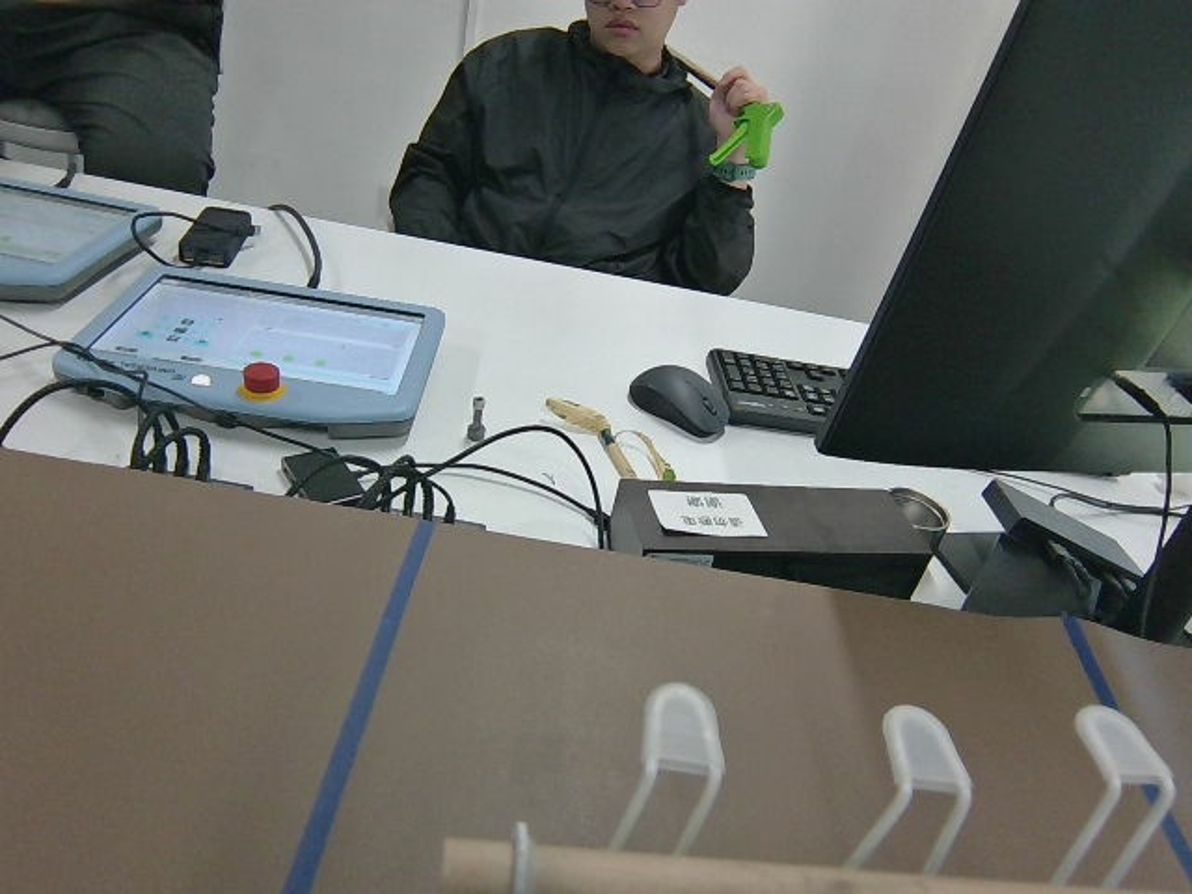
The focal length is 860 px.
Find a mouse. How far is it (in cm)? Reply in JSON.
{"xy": [677, 395], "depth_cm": 85.0}
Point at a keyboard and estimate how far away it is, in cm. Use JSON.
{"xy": [772, 392], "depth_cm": 91.3}
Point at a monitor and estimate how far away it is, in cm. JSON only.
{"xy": [1040, 280], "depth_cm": 52.5}
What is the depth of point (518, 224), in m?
1.34
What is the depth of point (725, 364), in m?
0.95
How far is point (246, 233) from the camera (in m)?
0.99
